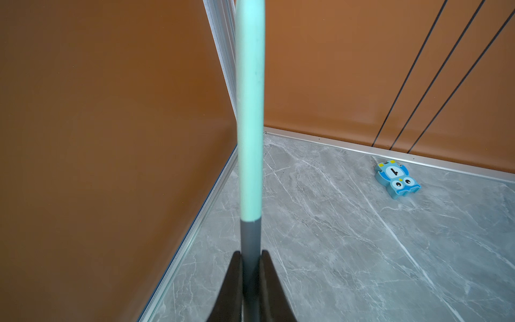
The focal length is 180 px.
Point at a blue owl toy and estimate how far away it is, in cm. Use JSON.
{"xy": [392, 175], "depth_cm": 35.8}
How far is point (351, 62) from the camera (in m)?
0.333
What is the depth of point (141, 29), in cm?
24.0
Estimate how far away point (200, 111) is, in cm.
37.6
